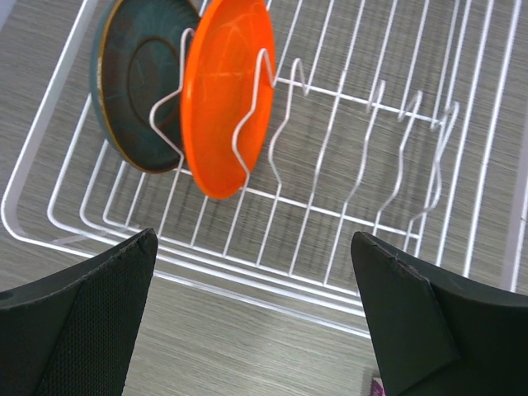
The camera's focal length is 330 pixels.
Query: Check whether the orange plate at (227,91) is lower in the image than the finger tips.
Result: Nope.
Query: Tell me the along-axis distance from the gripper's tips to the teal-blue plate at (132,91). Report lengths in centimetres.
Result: 12.5 cm in the pointing direction.
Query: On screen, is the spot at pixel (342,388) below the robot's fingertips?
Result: Yep.
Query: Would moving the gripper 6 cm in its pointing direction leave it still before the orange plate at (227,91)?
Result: Yep
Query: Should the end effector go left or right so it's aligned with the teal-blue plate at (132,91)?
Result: left
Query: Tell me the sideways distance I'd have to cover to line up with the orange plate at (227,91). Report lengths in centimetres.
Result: That's 2.3 cm to the left.
